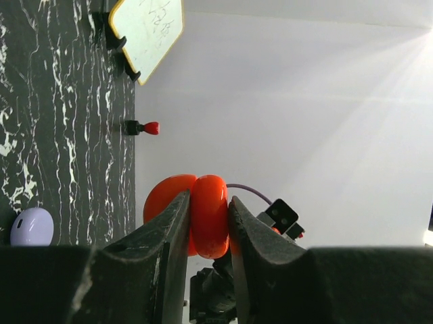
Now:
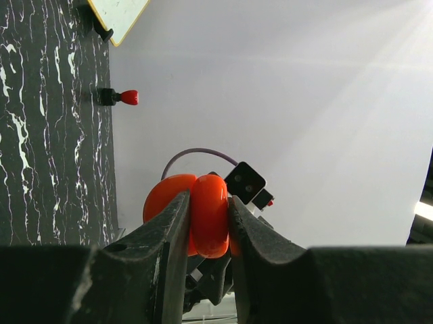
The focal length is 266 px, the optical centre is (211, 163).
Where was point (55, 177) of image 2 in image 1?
[91, 192]
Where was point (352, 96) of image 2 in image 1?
[354, 126]
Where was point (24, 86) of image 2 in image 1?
[75, 118]
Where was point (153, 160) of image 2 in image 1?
hidden
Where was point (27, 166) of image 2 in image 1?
[73, 180]
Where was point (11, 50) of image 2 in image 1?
[70, 90]
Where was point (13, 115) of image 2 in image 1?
[67, 139]
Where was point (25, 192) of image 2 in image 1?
[70, 201]
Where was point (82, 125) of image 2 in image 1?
[112, 151]
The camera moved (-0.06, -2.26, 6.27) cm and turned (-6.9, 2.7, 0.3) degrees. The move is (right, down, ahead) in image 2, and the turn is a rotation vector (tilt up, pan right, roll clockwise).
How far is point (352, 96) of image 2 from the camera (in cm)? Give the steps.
Same point in image 1: (354, 126)
Lens distortion: small
Corrected for the turn = (354, 126) rotated by (6.9, -2.7, -0.3) degrees = (341, 93)
Disparity in x = 341 - 352 = -11 px
Pixels from centre = 341 - 211 = 130 px
Depth = (focal length × move right - pixels from centre × move ahead) / disparity = (266 × (-0.06) - 130 × 6.27) / (-11) = (-15.96 - 815.1) / (-11) = -831.06 / (-11) = 75.6 cm
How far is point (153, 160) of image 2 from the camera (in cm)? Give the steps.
Same point in image 1: hidden, so can't triangulate
Estimated depth ≈ 74.9 cm
